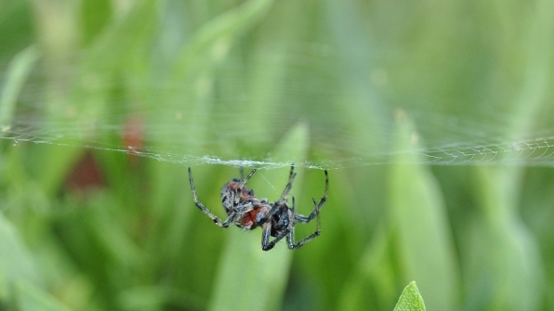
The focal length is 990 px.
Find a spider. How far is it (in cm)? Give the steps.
Location: (263, 211)
Edges: (191, 190), (319, 222)
Span in the image = √((319 − 191)² + (222 − 190)²) = 132 px
True span ≈ 1.4 cm
Depth = focal length × true span / span in the image = 990 × 1.4 / 132 = 10.5 cm
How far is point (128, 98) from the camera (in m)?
0.110
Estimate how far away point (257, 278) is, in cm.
8.6
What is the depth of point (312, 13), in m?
0.144
